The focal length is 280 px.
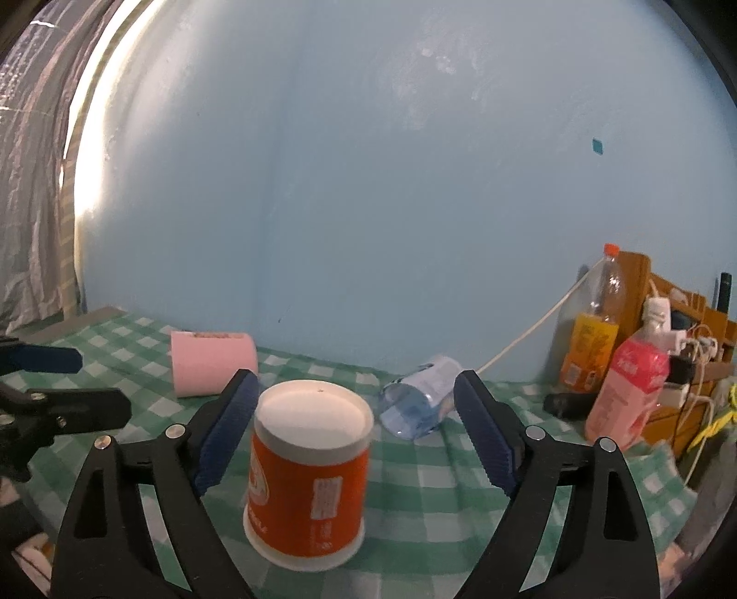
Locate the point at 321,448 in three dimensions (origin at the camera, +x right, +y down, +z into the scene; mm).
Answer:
(-15, 61, 106)

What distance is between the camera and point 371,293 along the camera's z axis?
41.2 cm

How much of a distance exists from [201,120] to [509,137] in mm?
515

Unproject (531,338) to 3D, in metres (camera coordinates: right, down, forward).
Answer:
(0.294, 0.067, 0.414)

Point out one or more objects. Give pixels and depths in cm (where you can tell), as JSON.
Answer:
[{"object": "orange paper cup", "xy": [307, 479], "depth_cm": 10.4}, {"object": "clear plastic cup", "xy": [419, 401]}]

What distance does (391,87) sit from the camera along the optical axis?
0.346 meters

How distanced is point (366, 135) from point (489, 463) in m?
0.414

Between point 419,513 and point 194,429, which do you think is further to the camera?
point 419,513

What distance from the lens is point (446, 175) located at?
37.2 centimetres

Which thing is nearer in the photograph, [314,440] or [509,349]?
[314,440]

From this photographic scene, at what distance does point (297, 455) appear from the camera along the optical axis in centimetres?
10.4

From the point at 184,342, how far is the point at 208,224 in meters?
0.236

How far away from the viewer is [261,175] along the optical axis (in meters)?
0.384

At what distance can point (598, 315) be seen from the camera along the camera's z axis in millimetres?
355

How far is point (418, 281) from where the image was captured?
1.333ft

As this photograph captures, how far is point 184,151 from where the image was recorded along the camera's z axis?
1.238 ft

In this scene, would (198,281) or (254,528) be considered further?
(198,281)

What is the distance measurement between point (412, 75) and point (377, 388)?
18.74 inches
